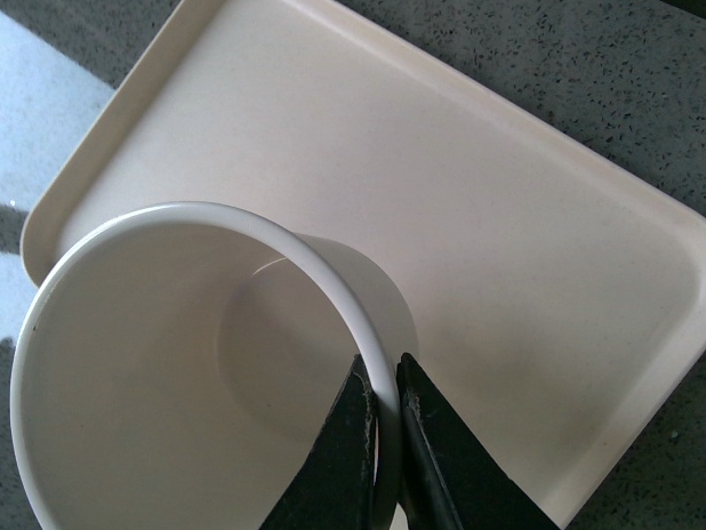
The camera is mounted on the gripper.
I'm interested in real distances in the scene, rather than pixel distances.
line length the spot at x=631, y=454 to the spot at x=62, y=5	40.2 centimeters.
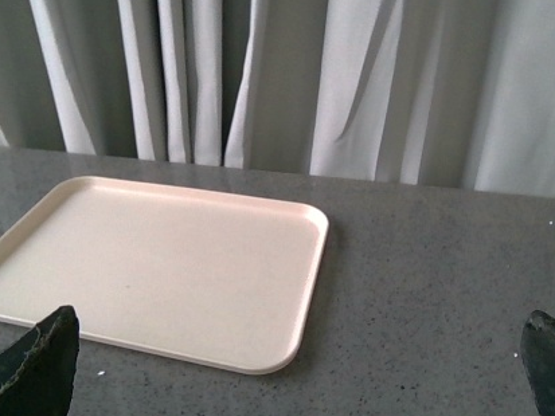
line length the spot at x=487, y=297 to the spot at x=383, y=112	21.5 centimeters.
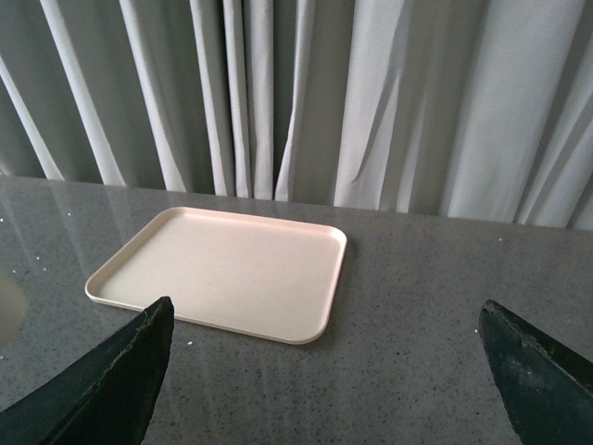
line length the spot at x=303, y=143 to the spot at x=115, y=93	34.1 centimeters.
